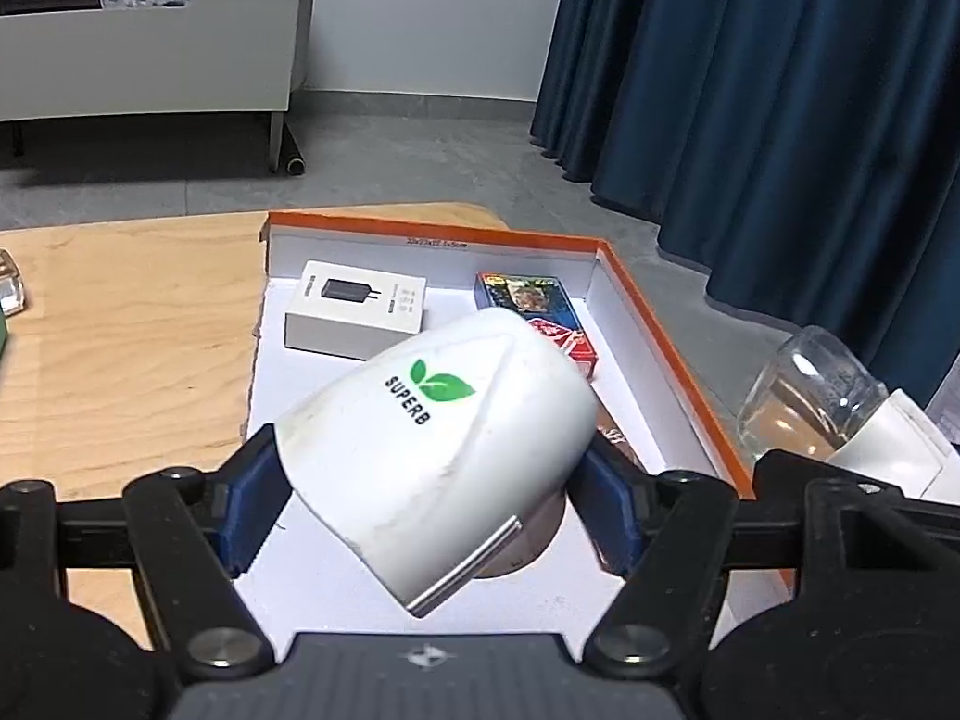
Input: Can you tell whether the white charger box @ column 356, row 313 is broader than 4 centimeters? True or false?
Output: True.
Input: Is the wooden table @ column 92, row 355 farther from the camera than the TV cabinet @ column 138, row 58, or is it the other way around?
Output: TV cabinet
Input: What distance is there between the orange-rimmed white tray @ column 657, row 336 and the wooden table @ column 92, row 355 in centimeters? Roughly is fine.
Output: 33
